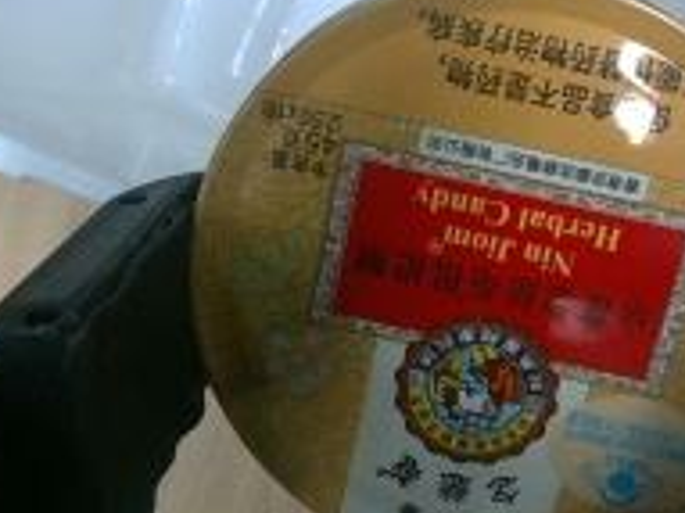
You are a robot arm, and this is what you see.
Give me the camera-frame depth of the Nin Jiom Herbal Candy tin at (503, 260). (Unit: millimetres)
Roughly 83mm.

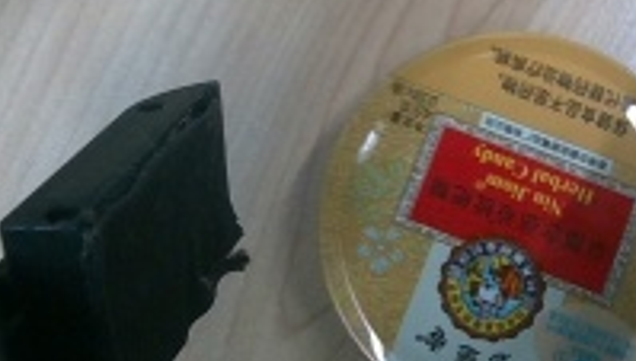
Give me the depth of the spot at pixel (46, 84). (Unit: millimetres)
Roughly 161mm.

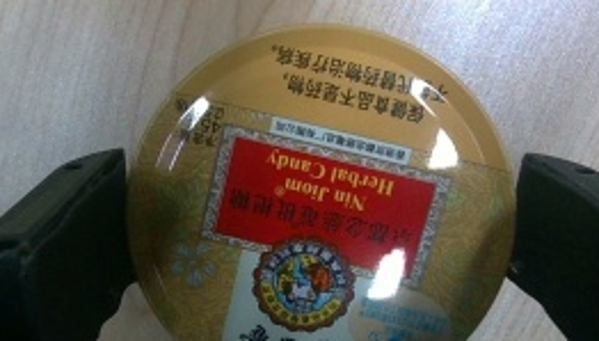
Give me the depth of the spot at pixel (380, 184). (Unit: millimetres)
Roughly 81mm.

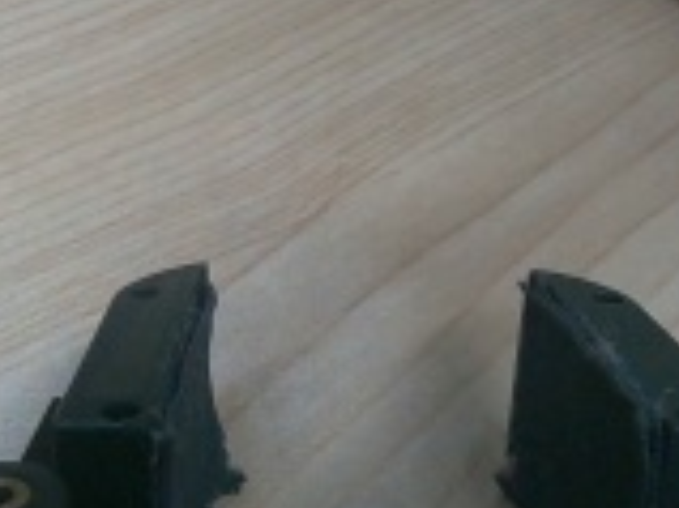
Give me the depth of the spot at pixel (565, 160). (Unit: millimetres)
Roughly 136mm.

